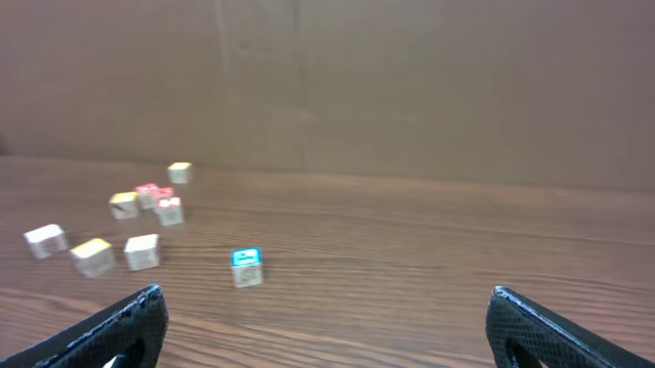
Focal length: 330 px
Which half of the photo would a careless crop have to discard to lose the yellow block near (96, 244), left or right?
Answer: left
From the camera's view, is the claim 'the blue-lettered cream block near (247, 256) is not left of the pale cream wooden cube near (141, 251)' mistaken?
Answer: no
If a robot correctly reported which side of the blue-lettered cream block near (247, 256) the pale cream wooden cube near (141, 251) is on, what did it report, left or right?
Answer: left
